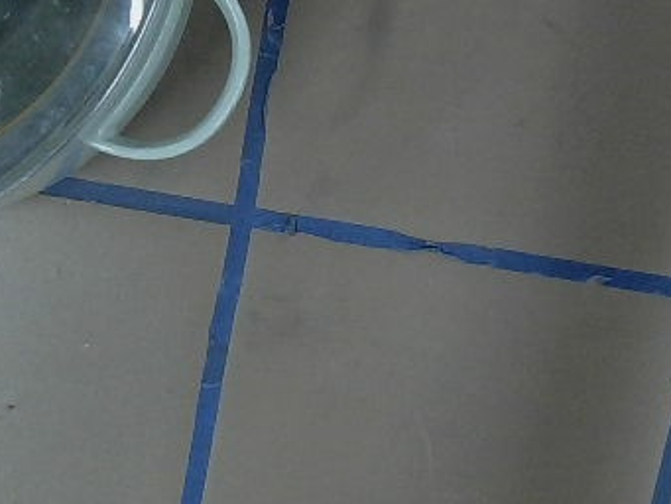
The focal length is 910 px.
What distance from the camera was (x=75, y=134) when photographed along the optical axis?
0.935 ft

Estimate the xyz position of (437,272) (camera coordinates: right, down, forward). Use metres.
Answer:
(0.049, 0.010, 0.447)

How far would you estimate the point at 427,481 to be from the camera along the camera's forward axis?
466 millimetres

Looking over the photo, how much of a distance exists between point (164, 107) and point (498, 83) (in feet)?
0.520

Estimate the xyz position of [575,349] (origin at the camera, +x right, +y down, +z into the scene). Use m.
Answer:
(0.119, 0.048, 0.463)

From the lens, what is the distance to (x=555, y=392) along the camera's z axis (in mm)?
466

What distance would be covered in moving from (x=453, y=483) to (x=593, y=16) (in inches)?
9.39

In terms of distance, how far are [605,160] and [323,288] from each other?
0.491ft

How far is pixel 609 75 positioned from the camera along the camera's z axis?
43.9cm

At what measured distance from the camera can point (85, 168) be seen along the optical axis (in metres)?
0.417

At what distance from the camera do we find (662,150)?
44.9cm

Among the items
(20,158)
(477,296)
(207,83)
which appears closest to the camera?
(20,158)

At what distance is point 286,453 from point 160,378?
0.238 feet

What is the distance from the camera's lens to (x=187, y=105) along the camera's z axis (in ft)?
1.367

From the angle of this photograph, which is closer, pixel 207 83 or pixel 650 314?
pixel 207 83

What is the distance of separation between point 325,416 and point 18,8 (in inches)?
9.36

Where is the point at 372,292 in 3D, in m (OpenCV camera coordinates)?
(0.018, 0.019, 0.445)

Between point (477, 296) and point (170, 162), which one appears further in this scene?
point (477, 296)

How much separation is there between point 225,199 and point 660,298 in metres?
0.221

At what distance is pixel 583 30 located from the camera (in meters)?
0.434

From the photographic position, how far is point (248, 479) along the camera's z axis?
1.491ft

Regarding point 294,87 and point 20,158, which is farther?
point 294,87

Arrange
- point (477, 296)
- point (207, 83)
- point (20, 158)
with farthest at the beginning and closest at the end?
point (477, 296), point (207, 83), point (20, 158)
